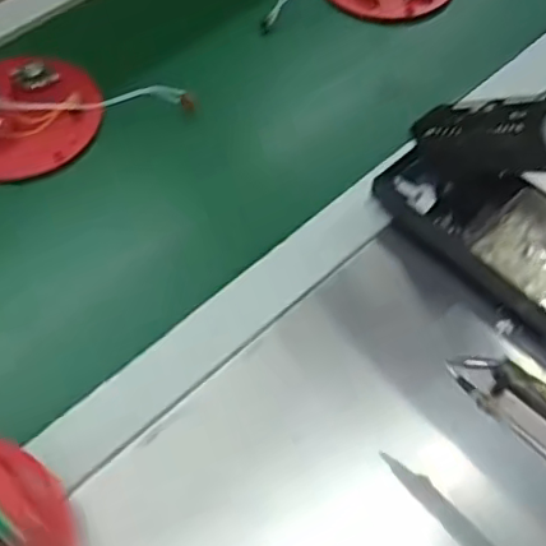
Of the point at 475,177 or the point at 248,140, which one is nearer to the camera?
the point at 475,177

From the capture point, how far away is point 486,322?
18.70 inches

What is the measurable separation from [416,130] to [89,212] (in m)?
0.290

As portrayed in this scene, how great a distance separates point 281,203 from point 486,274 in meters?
0.214

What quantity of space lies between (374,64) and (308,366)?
300 millimetres

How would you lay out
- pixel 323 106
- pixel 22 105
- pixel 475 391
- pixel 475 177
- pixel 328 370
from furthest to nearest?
pixel 328 370, pixel 323 106, pixel 22 105, pixel 475 177, pixel 475 391

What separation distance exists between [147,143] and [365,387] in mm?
314

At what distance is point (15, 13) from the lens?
2.022ft

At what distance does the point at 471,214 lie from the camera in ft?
1.610

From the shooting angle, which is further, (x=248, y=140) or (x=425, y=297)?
(x=248, y=140)

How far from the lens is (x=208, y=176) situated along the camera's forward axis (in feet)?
2.026

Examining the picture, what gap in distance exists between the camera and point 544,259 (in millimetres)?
473

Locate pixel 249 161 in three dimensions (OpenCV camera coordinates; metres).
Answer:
(-0.020, -0.096, 0.617)

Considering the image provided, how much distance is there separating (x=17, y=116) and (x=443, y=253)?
0.322 meters

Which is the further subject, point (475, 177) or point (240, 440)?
point (240, 440)

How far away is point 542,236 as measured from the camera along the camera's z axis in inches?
19.23

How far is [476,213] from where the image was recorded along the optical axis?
19.34 inches

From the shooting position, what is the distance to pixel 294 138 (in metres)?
0.615

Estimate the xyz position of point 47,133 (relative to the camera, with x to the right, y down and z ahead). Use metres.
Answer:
(-0.168, -0.104, 0.529)

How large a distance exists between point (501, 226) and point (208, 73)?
281 millimetres

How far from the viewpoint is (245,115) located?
24.16 inches

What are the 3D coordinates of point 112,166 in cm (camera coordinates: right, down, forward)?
(-13.7, -9.1, 60.9)

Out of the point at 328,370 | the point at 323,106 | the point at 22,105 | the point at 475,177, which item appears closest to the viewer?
the point at 475,177
